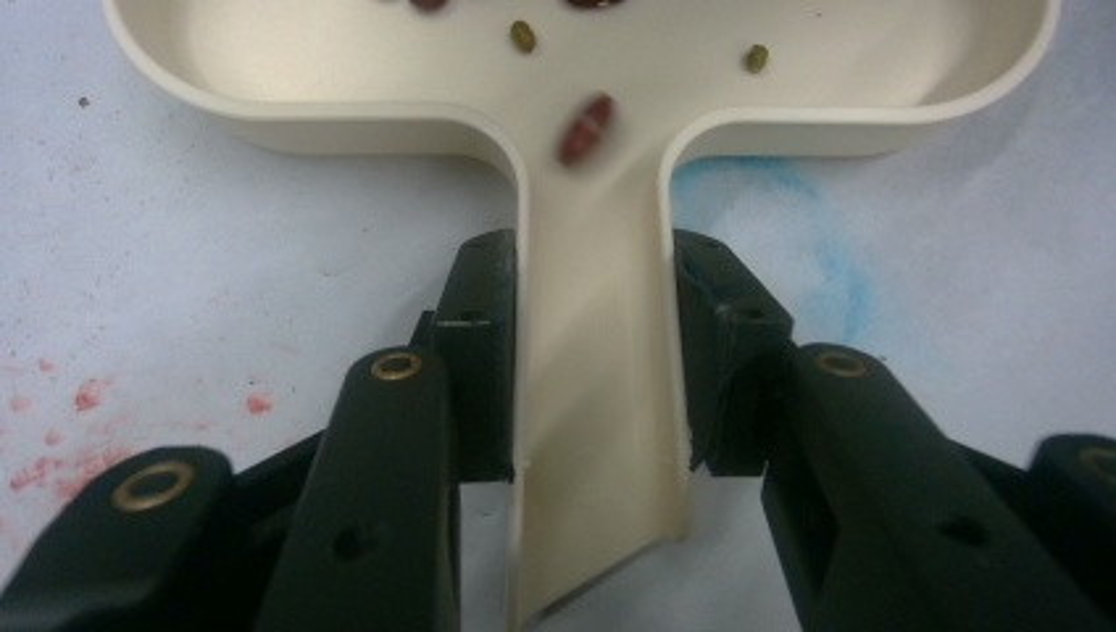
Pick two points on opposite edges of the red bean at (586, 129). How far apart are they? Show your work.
Physical size ≈ 1.6 cm
Opposite edges: (562, 162), (609, 99)
Size in pixels = √((609 − 562)² + (162 − 99)²) = 79 px
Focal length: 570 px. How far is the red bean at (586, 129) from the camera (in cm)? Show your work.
Depth = focal length × physical size ÷ size in pixels = 570 × 1.6 ÷ 79 = 11.5 cm
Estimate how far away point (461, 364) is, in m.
0.075
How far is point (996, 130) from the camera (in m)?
0.119
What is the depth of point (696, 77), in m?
0.111
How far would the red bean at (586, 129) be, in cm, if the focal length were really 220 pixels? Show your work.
Depth = focal length × physical size ÷ size in pixels = 220 × 1.6 ÷ 79 = 4.5 cm
